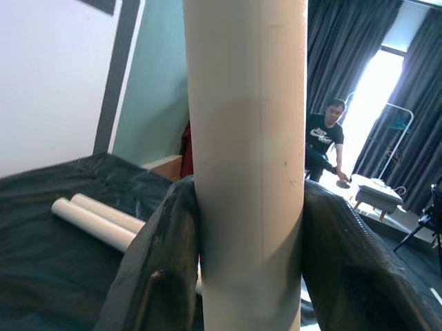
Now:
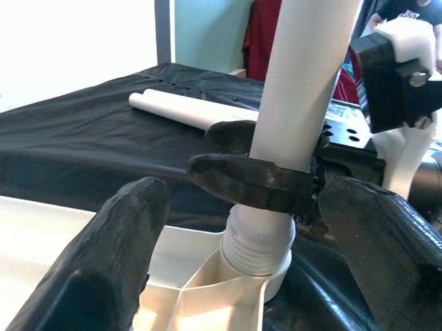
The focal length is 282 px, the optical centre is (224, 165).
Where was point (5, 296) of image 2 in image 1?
out of view
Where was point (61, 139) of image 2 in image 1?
out of view
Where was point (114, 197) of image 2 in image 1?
on the gripper
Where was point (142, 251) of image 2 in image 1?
on the gripper
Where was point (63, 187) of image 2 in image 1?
out of view
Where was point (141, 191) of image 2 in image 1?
on the gripper
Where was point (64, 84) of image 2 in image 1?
out of view
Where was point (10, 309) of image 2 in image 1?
out of view
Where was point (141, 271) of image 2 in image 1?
on the gripper
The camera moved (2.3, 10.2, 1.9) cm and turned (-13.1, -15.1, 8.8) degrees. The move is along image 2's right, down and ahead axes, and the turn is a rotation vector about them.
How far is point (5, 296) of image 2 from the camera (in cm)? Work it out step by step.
In image 1: out of view, so can't triangulate
Estimated depth ≈ 17.4 cm
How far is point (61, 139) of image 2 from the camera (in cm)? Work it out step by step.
In image 1: out of view, so can't triangulate
Estimated depth ≈ 34.3 cm
